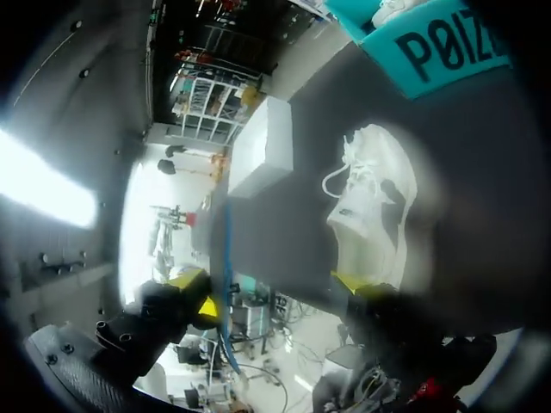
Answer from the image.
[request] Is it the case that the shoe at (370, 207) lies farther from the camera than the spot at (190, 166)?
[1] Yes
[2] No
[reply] 2
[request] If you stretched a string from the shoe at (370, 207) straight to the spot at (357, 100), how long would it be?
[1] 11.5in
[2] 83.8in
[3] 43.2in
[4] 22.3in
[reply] 1
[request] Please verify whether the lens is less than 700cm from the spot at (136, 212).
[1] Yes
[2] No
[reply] 1
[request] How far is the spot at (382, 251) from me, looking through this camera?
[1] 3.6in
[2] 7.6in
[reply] 2
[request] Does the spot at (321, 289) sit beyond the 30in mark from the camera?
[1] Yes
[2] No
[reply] 2
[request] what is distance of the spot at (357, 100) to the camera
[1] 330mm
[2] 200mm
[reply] 1
